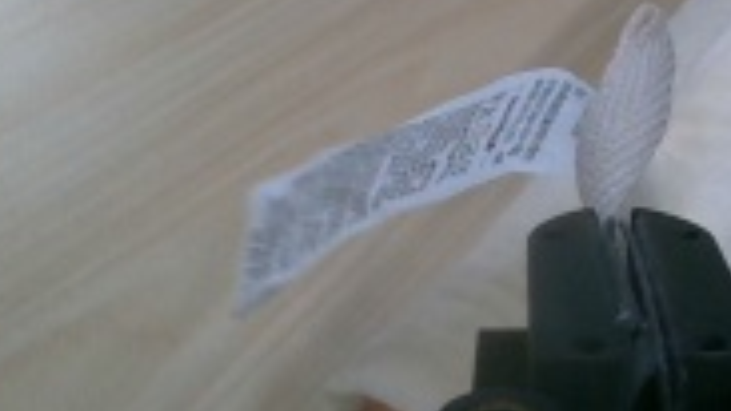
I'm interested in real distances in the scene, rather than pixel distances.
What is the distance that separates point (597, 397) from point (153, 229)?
0.174 m

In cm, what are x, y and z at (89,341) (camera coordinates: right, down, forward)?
(-6.1, 3.1, 21.3)

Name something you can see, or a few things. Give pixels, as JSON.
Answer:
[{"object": "care label", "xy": [405, 173]}]

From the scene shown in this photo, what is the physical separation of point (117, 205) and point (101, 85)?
0.147 ft

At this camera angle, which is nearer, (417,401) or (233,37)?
(417,401)

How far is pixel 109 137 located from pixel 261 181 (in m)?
0.043

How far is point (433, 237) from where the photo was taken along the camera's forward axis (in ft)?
0.762

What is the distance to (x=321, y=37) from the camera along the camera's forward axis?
0.280m

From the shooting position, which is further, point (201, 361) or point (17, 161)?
point (17, 161)

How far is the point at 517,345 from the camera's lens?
3.39 inches

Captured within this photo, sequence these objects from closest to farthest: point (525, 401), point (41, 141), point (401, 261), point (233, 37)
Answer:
point (525, 401) < point (401, 261) < point (41, 141) < point (233, 37)

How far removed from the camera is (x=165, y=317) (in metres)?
0.217

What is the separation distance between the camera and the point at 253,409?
20.2cm

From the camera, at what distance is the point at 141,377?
8.16 inches

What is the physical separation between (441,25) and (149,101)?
0.093 metres

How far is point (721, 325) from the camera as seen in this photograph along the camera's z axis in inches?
3.04

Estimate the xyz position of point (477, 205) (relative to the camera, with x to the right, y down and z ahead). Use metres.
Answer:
(0.031, 0.000, 0.238)

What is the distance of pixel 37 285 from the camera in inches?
8.77
